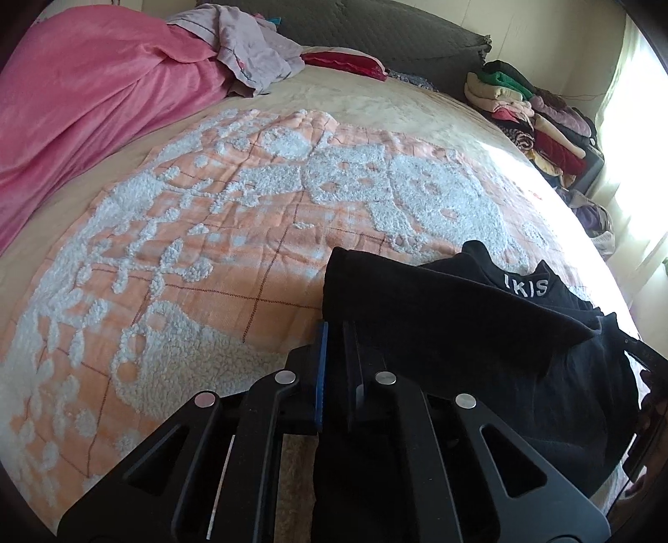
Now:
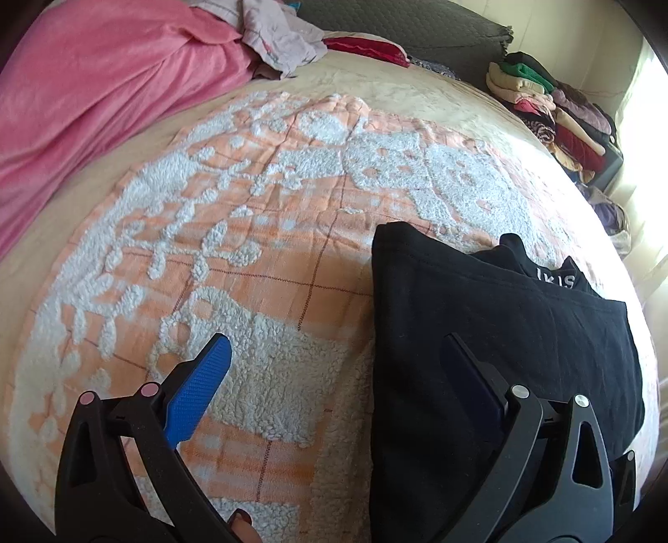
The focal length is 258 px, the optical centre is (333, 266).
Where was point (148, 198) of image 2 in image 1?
[117, 216]
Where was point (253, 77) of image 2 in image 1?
[227, 95]
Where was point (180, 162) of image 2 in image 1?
[148, 182]
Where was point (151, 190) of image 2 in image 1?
[120, 209]
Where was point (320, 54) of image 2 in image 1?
[296, 70]
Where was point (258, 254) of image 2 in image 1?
[209, 269]
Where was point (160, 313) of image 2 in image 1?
[121, 324]
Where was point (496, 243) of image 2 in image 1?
[458, 251]
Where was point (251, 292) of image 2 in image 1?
[201, 306]
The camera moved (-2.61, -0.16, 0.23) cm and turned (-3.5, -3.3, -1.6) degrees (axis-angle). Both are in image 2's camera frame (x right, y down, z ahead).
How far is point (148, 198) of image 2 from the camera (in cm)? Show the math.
Same point in image 1: (117, 216)
Lens distortion: too large to triangulate
Depth ≈ 18.1 cm
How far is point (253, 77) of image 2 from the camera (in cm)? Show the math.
Same point in image 1: (227, 95)
Lens distortion: too large to triangulate
Depth ≈ 45.2 cm
